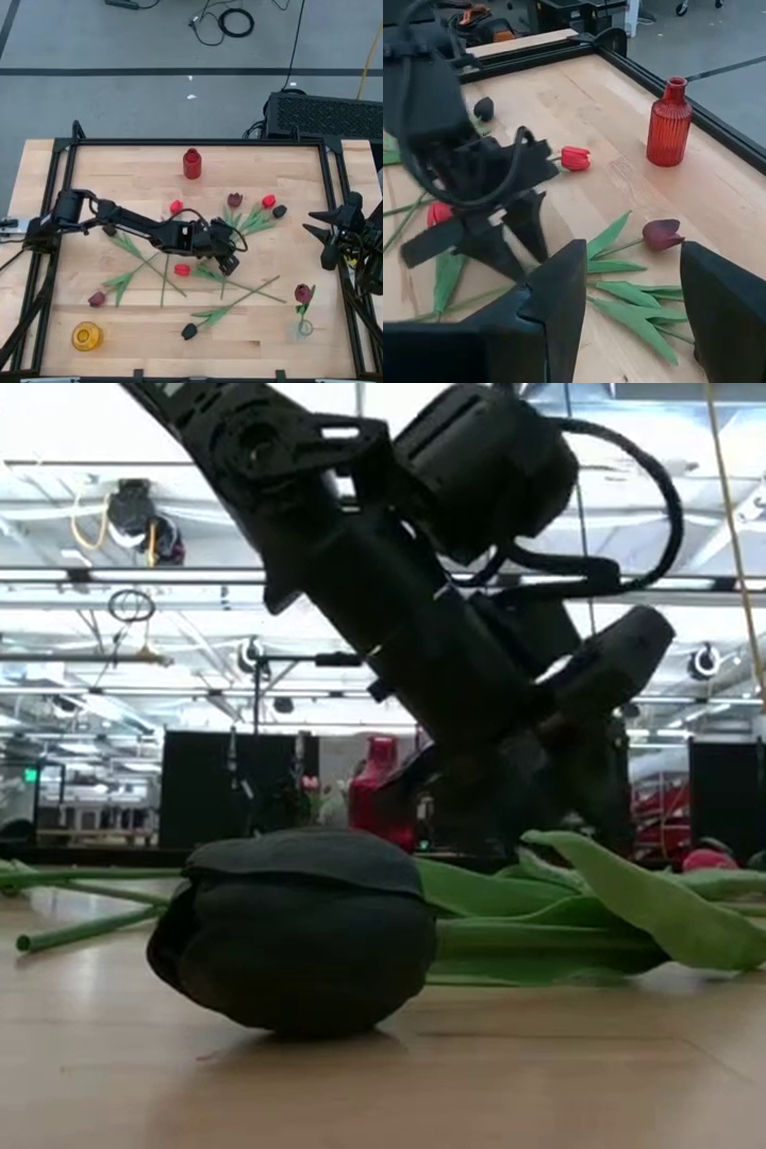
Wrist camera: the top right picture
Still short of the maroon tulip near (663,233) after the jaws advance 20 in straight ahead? no
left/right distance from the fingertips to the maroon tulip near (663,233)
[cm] 5.7 cm right
